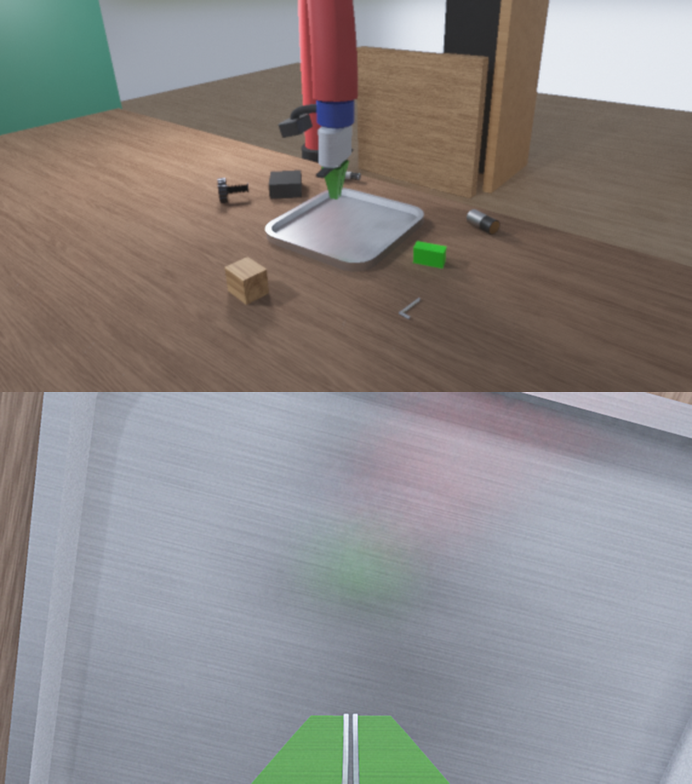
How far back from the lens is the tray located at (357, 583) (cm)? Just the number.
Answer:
16.3
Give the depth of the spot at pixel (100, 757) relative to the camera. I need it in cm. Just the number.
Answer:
18.0
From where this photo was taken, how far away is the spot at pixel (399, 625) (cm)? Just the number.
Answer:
16.6
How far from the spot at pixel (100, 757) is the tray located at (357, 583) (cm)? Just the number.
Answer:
10.7
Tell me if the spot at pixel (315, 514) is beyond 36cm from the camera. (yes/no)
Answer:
No.
